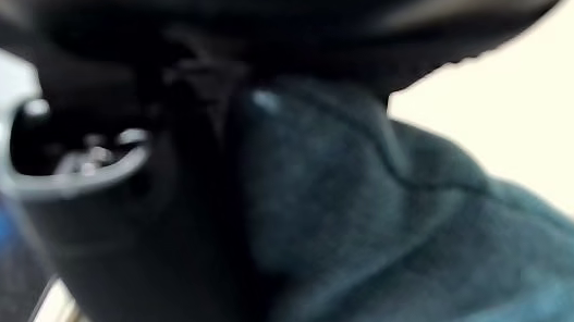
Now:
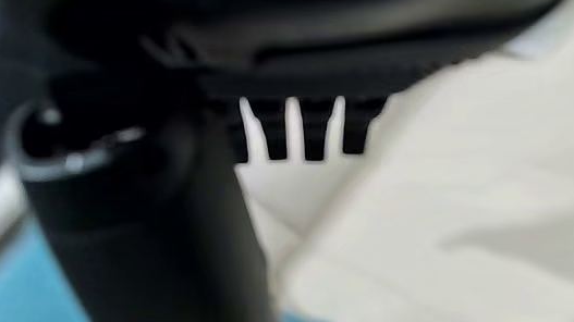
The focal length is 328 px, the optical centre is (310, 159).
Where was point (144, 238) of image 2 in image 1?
on the gripper
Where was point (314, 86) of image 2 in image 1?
on the gripper
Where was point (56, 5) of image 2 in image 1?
on the gripper
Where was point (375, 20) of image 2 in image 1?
on the gripper
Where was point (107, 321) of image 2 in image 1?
on the gripper
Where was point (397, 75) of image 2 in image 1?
on the gripper
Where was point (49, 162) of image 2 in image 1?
on the gripper
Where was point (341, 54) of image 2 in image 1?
on the gripper
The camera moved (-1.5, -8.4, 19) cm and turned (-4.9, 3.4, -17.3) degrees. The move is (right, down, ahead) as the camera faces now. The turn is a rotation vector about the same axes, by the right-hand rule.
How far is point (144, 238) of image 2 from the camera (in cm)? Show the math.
Same point in image 1: it moves with the camera, so can't triangulate
Depth ≈ 6.8 cm
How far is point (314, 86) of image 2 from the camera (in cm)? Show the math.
Same point in image 1: it moves with the camera, so can't triangulate
Depth ≈ 7.1 cm
